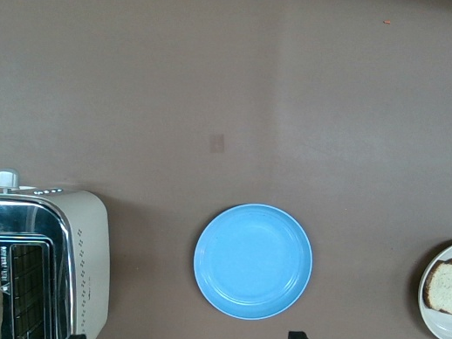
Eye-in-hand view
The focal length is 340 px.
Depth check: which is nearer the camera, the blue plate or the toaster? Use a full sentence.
Between the toaster and the blue plate, the nearer to the camera turns out to be the toaster.
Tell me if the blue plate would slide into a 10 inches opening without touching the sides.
yes
